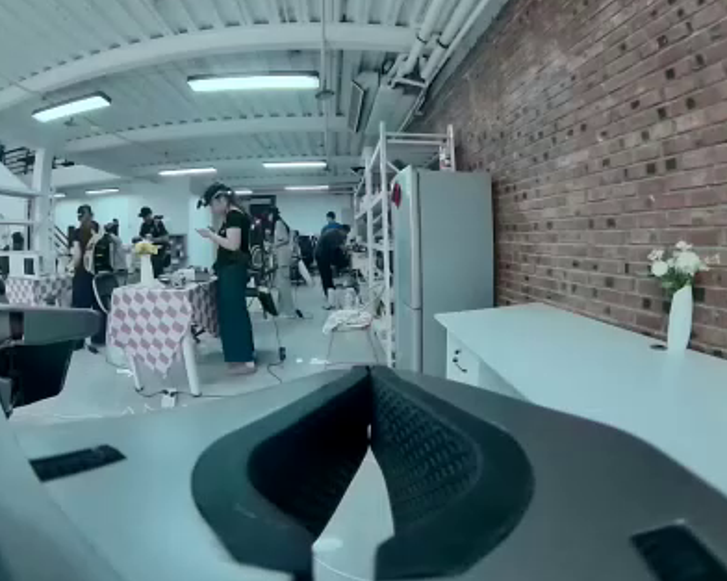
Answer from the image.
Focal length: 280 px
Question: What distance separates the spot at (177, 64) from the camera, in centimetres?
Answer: 194.0 centimetres

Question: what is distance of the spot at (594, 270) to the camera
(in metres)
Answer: 0.991 metres

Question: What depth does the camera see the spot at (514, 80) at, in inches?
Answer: 47.8 inches

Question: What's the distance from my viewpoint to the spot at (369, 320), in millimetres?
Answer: 2178 millimetres

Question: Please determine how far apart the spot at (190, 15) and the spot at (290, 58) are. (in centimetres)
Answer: 104.9 centimetres

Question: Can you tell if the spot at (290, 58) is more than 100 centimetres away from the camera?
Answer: Yes

